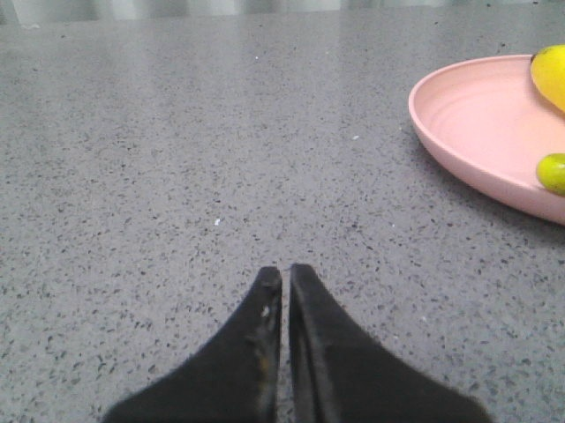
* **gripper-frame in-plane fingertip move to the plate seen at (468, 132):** Right: 4.8 in / up: 0.4 in
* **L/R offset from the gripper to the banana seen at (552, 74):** Right: 7.1 in
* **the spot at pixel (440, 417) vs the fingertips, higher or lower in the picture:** Lower
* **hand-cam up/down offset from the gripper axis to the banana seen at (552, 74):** Up: 1.7 in
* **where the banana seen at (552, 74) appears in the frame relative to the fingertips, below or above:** Above
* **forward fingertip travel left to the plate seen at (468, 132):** 7.1 in
